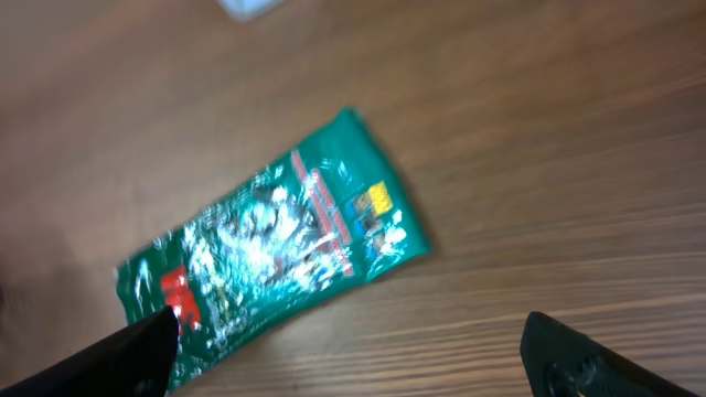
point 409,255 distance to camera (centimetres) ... 24.7
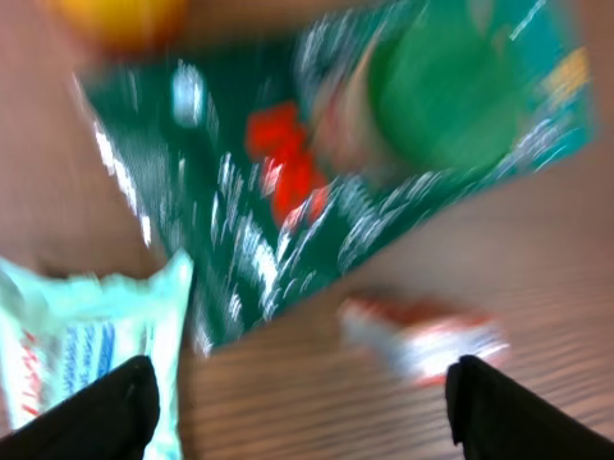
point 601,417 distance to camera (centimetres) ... 31.6
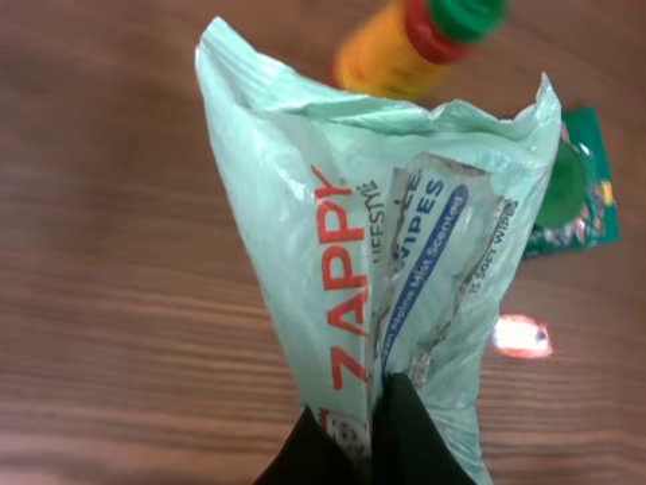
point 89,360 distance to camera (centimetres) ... 28.3
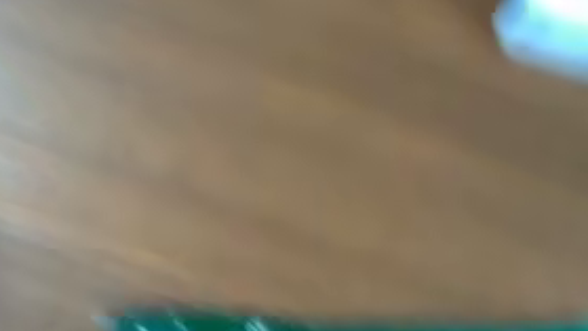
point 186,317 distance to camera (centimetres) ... 39.0
